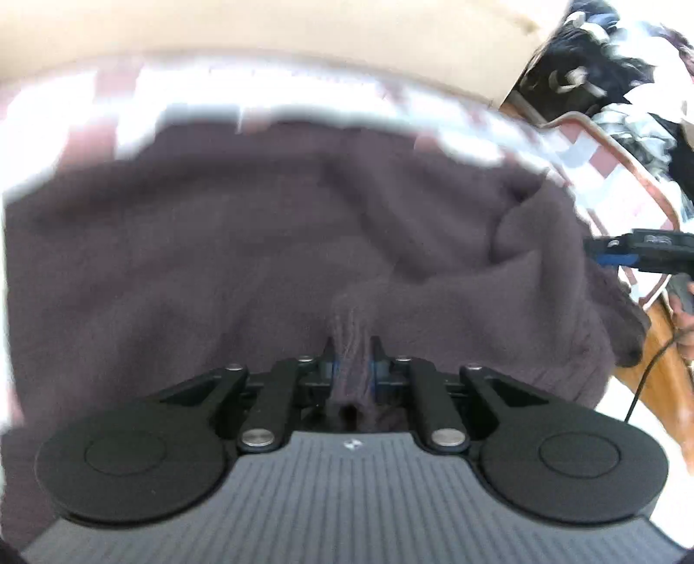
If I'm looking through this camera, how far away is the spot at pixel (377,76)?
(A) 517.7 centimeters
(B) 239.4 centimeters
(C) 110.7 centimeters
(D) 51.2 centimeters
D
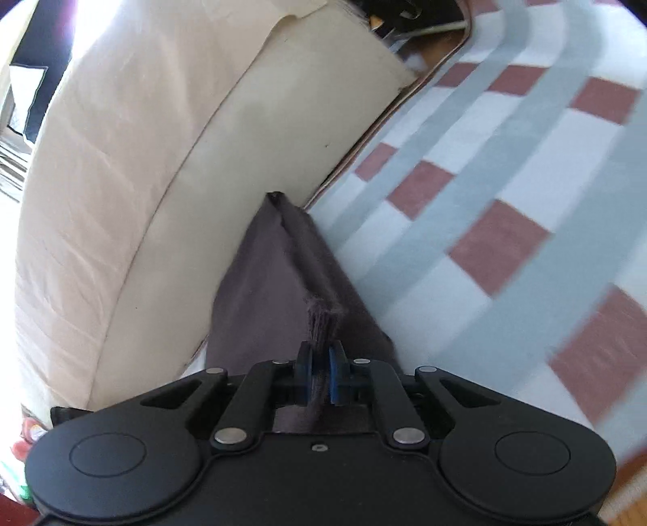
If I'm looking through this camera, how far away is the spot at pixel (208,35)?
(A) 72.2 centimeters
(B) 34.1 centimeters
B
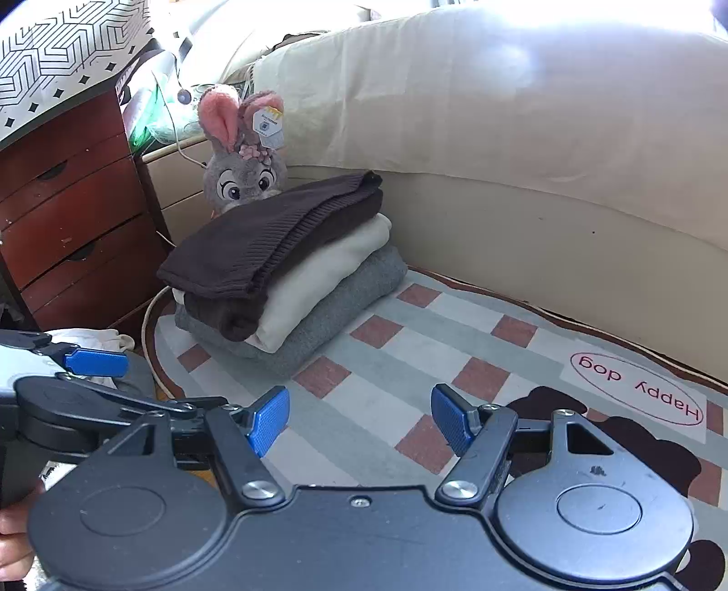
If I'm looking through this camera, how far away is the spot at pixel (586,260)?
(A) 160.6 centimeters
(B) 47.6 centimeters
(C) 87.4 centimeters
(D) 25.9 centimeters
B
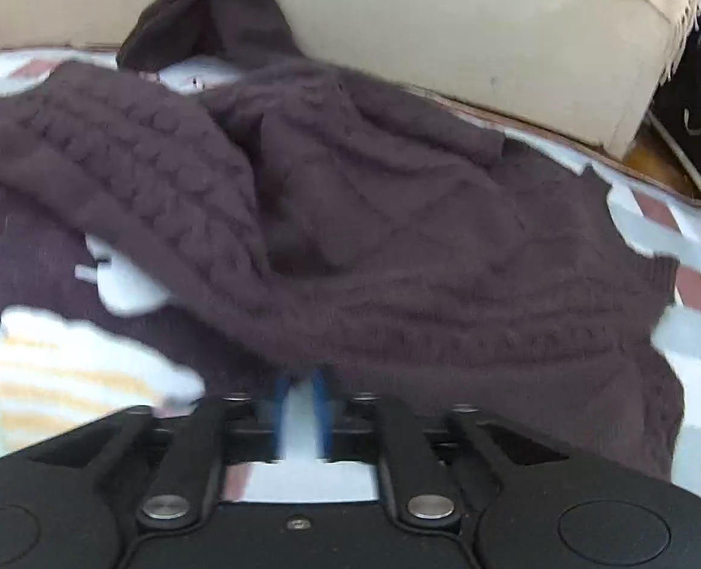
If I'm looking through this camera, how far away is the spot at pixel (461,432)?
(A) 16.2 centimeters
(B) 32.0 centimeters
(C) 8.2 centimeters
C
